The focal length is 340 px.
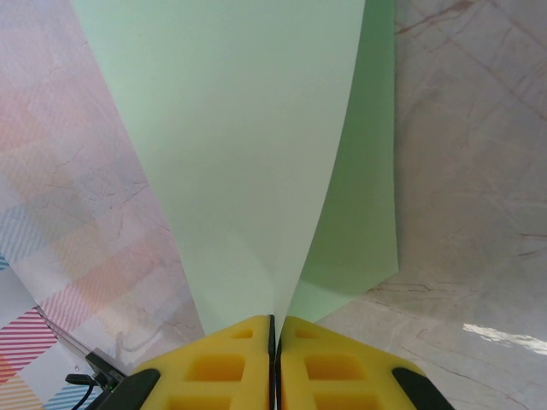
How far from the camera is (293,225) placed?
10.2cm

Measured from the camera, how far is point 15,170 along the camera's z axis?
0.248 metres

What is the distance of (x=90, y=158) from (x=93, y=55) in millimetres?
59

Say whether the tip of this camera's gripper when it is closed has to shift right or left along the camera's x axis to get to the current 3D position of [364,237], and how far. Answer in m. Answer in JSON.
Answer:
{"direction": "right", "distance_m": 0.024}

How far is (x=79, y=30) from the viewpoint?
0.385 ft

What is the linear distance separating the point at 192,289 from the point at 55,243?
0.609 ft

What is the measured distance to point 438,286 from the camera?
0.083m

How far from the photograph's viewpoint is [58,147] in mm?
179

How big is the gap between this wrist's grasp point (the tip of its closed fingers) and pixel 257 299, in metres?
0.043

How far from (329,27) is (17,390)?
766 mm

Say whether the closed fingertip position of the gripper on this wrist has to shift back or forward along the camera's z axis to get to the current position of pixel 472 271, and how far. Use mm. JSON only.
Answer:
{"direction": "back", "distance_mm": 17}

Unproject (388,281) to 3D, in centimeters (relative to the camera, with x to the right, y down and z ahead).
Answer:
(3.3, 2.1, 9.2)

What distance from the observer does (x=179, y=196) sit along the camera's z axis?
0.435 ft

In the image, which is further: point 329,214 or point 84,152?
point 84,152

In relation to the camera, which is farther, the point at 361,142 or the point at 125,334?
the point at 125,334

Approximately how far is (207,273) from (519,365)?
0.370 ft

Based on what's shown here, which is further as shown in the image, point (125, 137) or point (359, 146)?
point (125, 137)

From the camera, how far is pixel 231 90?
9.1cm

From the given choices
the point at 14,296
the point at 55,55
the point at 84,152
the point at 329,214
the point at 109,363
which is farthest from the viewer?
the point at 14,296

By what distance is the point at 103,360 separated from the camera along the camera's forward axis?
44.4 cm

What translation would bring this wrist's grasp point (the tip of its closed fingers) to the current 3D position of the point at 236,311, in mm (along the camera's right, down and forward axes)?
(-16, 13, 59)

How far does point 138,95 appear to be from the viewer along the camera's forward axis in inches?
4.58

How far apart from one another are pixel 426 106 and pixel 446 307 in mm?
52

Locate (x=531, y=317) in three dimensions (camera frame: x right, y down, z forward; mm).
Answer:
(58, 24, 73)

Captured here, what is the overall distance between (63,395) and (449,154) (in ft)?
2.631

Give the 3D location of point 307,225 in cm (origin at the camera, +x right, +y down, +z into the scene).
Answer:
(1.1, 0.6, 9.9)

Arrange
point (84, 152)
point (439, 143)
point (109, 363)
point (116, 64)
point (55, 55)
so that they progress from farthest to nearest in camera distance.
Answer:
point (109, 363), point (84, 152), point (55, 55), point (116, 64), point (439, 143)
